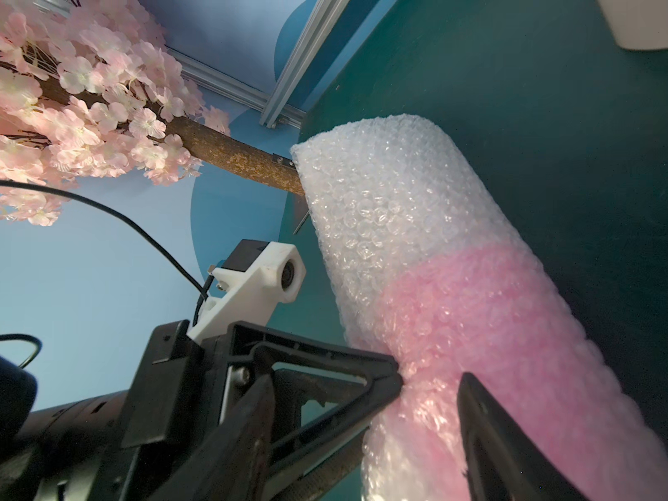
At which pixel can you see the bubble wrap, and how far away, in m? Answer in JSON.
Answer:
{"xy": [391, 196], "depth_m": 0.154}

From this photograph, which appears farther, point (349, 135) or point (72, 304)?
point (72, 304)

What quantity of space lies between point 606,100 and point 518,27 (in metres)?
0.100

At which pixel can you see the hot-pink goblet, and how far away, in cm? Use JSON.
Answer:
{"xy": [479, 312], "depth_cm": 11.0}

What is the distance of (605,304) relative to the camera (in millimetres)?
122

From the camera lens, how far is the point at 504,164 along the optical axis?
0.182 meters

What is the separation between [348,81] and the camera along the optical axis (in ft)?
1.587

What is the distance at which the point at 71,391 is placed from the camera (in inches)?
23.53

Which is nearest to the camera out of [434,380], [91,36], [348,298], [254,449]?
[254,449]

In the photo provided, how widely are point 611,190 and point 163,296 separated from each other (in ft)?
2.471

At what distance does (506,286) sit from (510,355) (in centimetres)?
2.6

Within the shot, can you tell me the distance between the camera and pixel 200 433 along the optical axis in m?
0.109

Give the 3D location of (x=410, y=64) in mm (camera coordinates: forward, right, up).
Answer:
(316, 91, 204)

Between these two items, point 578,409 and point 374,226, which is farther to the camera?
point 374,226

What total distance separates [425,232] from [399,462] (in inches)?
3.56

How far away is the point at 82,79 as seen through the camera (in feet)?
1.215

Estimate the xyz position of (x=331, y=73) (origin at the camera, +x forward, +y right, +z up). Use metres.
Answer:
(0.571, -0.003, 0.341)

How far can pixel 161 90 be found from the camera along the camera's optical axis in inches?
16.37

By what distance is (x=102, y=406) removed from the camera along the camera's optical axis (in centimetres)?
14.1
